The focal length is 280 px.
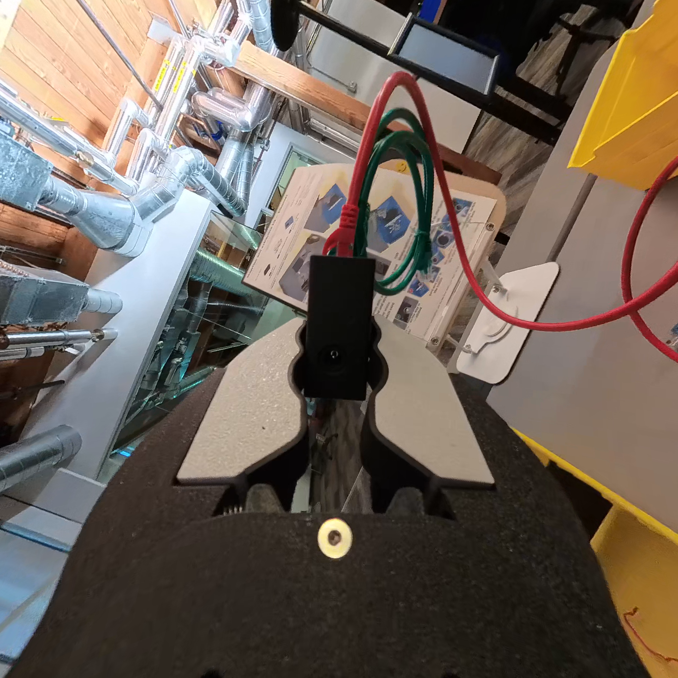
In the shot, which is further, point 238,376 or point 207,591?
point 238,376

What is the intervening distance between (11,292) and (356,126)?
293.7 centimetres

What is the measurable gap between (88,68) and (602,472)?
3679 mm

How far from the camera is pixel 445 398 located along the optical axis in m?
0.08

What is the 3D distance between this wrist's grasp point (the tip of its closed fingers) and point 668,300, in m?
0.37

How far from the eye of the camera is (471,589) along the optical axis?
44 mm

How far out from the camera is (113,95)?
246.6 centimetres

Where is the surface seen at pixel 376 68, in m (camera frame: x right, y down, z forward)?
(0.590, -4.278, 4.501)

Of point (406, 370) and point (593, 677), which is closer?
point (593, 677)

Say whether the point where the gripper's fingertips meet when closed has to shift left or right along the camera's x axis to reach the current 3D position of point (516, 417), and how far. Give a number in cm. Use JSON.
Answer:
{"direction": "right", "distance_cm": 25.6}

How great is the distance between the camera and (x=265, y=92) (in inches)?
112.40

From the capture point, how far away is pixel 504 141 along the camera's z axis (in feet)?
10.28

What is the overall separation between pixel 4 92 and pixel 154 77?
5.815 ft

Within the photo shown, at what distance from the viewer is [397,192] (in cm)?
48.6

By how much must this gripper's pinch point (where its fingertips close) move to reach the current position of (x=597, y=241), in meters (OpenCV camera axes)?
(0.373, -0.133, 0.266)

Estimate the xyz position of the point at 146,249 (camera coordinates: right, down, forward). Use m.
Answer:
(-1.791, -0.832, 2.644)

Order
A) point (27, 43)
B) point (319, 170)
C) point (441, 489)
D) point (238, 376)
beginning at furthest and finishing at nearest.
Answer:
point (27, 43), point (319, 170), point (238, 376), point (441, 489)

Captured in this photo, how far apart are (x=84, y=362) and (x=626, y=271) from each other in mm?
3601

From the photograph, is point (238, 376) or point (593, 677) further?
point (238, 376)

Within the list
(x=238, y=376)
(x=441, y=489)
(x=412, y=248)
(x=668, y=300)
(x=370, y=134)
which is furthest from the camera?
(x=668, y=300)

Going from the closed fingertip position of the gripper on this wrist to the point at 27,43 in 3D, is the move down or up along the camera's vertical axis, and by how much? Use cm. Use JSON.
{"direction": "up", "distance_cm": 187.9}

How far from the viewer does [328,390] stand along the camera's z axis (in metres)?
0.11

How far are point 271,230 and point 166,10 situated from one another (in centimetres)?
331.4

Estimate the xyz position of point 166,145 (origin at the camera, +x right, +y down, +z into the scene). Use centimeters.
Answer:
(-145.4, -163.6, 240.3)

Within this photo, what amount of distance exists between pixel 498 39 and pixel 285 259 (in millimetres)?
2763

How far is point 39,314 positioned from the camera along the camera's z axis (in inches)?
74.50

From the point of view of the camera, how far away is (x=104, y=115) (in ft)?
8.11
